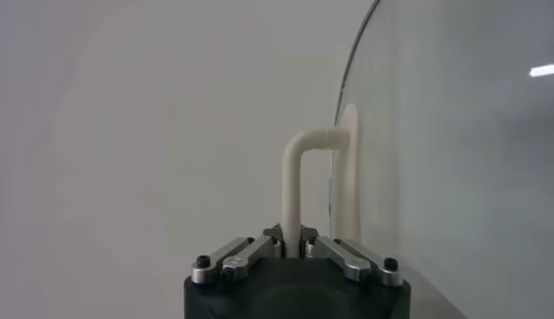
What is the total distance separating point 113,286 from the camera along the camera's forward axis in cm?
58.2

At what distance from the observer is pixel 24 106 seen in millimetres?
565

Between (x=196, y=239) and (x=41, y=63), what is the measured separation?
469 mm

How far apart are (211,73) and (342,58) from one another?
0.845 ft

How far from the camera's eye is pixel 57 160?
1.869ft

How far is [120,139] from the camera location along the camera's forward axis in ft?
1.853

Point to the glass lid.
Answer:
[451,130]

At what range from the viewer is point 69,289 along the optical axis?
58.2cm

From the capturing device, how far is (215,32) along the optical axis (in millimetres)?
551

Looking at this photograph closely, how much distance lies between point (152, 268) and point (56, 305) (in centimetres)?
21.6

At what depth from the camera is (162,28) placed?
55.1 centimetres

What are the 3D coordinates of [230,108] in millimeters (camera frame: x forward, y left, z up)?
(562, 94, 102)

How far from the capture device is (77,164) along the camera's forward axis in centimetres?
56.8

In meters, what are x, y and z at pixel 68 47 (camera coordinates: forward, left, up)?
(0.561, 0.418, 0.225)

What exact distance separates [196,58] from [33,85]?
337 millimetres
